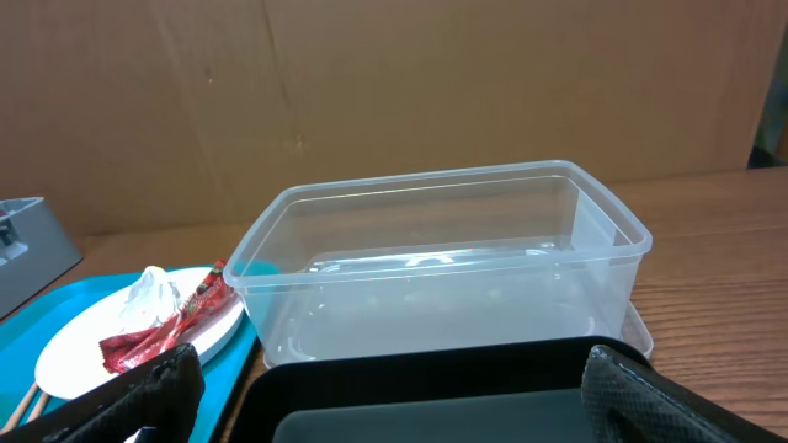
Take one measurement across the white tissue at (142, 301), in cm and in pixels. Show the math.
True size ~ 4.4 cm
Edges: (129, 291), (165, 319)
Size in pixels = sqrt((165 - 129)**2 + (319 - 291)**2) = 46 px
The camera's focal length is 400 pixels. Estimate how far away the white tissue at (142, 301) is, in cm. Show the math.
Depth = focal length * true size / size in pixels = 400 * 4.4 / 46 = 38.3 cm
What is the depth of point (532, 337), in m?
0.320
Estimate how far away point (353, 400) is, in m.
0.299
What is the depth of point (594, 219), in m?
0.357
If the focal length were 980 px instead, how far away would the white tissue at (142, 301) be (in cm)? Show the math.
Depth = focal length * true size / size in pixels = 980 * 4.4 / 46 = 93.7 cm
